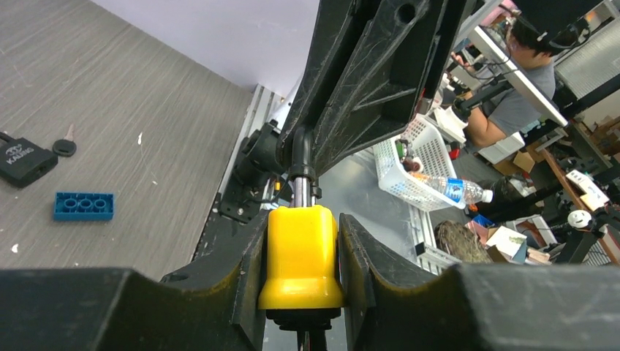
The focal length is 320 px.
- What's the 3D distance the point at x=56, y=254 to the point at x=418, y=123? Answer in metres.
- Roughly 1.00 m
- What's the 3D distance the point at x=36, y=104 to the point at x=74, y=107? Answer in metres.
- Roughly 0.05 m
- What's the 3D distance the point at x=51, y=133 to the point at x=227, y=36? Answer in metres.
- Roughly 0.41 m
